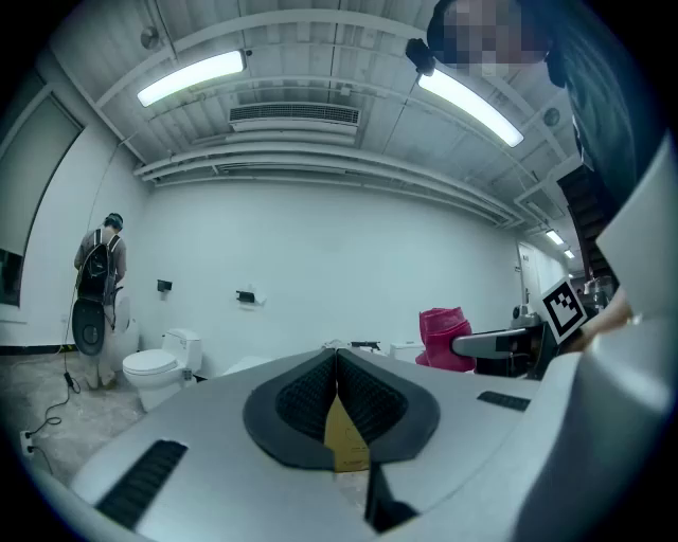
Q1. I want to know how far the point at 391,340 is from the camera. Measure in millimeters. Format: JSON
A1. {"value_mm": 1514}

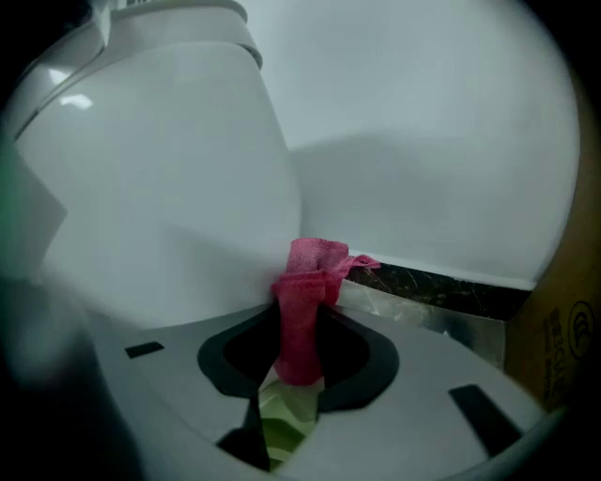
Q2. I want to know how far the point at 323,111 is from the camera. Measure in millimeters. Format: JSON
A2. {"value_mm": 175}

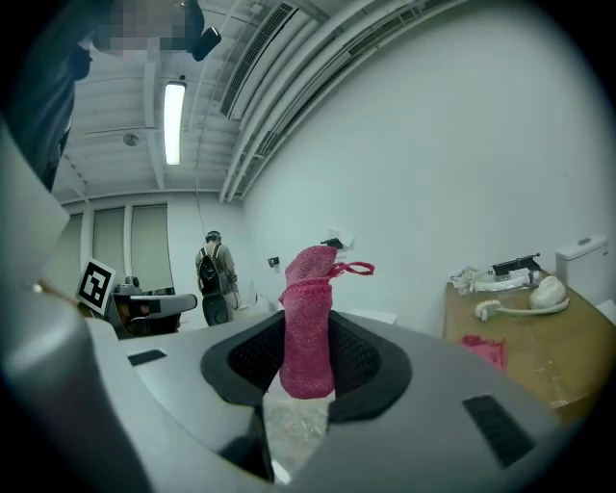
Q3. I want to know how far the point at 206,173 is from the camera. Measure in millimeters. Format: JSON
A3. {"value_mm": 2155}

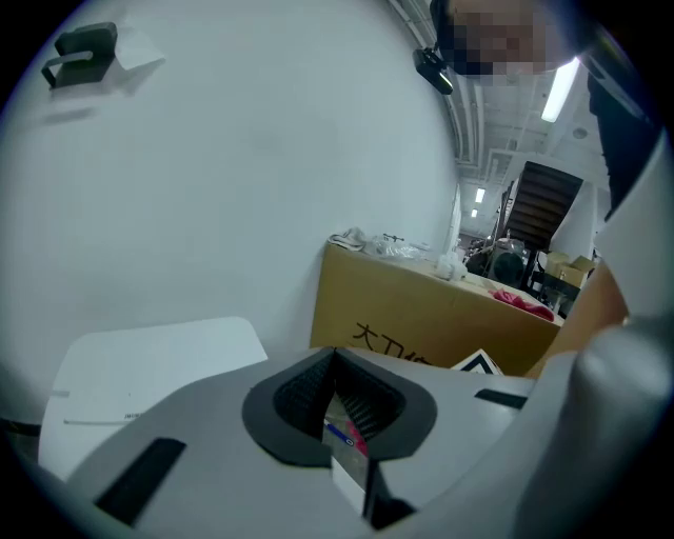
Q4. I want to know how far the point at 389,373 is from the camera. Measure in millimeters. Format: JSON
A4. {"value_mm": 69}

